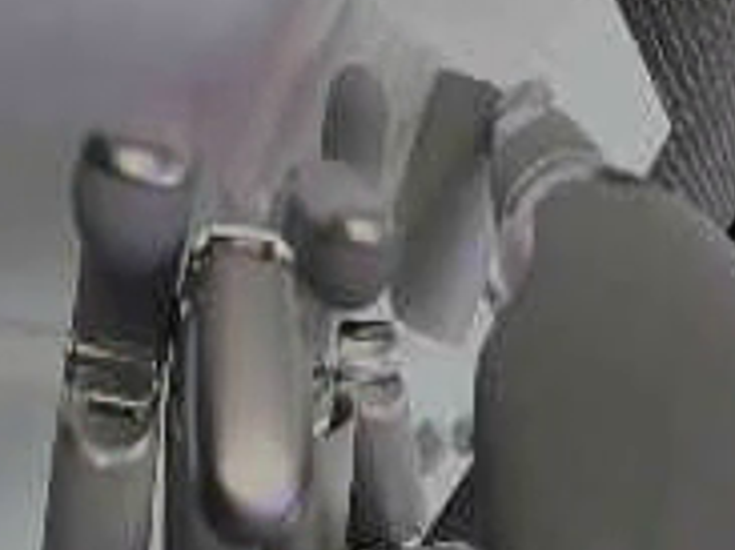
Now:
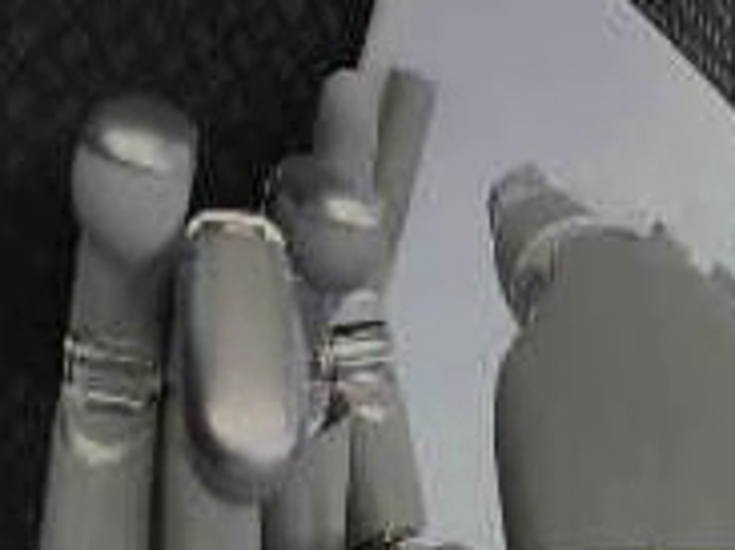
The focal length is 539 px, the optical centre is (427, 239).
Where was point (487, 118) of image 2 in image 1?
out of view
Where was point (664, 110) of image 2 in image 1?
out of view
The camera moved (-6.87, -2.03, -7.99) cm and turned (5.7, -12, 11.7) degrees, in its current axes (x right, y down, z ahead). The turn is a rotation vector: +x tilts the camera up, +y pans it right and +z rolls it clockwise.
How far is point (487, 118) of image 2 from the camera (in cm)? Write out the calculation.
Same point in image 1: out of view, so can't triangulate
Depth by eye ≈ 18.1 cm
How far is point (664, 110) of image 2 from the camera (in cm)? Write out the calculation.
Same point in image 1: out of view, so can't triangulate
Depth by eye ≈ 24.7 cm
